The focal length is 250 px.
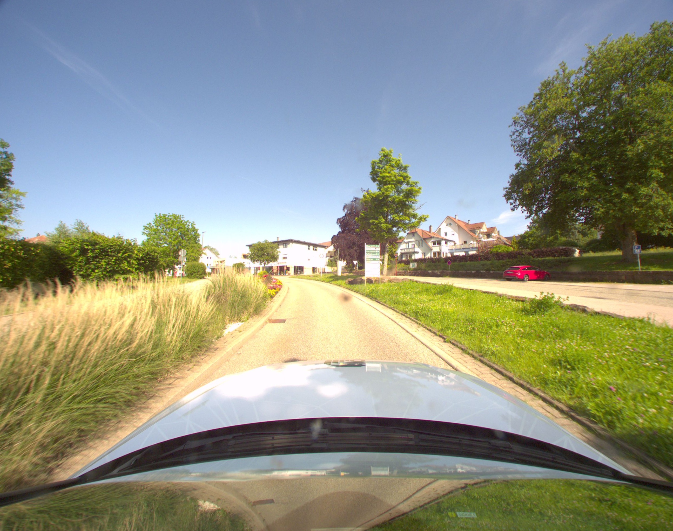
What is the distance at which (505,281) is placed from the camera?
23.5 meters

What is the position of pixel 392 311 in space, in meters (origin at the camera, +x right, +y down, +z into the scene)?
(1.68, 1.54, 8.22)

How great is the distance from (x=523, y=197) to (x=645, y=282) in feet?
37.7

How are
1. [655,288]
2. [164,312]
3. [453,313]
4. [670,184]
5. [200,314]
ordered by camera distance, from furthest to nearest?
[670,184] > [655,288] > [453,313] > [200,314] > [164,312]

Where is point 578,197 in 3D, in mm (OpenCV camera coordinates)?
(18927, -5200, 20048)

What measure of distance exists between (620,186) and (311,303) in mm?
25751

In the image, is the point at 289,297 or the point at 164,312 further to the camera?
the point at 289,297

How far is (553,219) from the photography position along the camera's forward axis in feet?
83.4

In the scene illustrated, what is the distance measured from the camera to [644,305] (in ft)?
29.4

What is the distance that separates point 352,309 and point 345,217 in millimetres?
45800

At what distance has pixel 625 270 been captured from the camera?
1980cm

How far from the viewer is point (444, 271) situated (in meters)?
34.7

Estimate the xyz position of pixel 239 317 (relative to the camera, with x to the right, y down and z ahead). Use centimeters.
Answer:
(-271, 141, 670)

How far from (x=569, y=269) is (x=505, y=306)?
24459 millimetres

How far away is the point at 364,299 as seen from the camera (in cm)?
1154

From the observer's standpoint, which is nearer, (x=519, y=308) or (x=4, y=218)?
(x=519, y=308)

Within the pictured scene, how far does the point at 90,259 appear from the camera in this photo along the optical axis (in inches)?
485

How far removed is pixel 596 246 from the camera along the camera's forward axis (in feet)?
141

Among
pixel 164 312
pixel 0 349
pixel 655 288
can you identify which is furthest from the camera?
pixel 655 288

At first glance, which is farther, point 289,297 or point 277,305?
point 289,297

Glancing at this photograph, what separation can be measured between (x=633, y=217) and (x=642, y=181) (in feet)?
12.8

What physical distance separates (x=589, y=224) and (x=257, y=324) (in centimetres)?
3060

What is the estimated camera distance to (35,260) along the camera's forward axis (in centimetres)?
1016
